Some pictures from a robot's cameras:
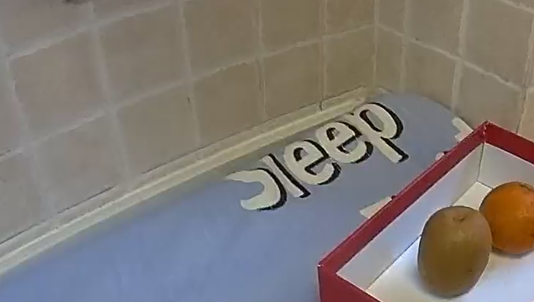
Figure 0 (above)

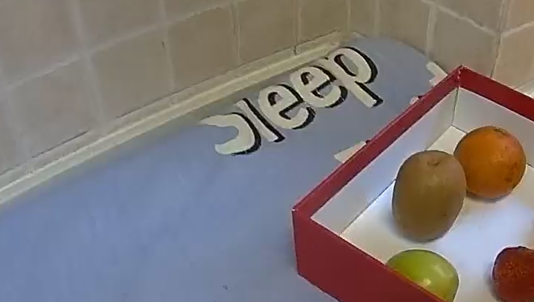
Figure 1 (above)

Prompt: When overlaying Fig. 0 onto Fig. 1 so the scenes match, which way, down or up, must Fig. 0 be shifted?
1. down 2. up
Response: 2

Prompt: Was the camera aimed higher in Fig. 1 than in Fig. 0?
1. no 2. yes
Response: 1

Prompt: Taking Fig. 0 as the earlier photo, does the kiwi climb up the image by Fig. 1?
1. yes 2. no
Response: 1

